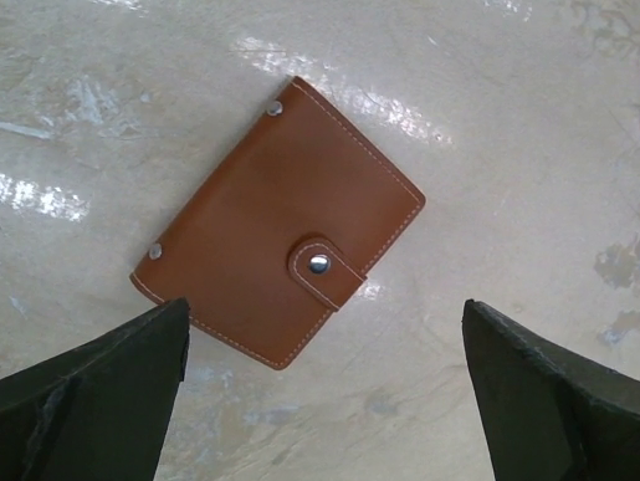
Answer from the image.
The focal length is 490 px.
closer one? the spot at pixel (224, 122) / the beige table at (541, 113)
Should be the spot at pixel (224, 122).
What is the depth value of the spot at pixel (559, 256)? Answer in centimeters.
It's roughly 26.5 cm from the lens.
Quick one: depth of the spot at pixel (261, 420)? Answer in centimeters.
Approximately 24.8 cm.
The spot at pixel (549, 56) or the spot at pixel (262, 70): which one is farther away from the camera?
The spot at pixel (549, 56) is further.
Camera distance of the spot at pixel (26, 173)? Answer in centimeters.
That's 18.4 cm.
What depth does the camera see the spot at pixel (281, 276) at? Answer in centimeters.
It's about 20.5 cm away.
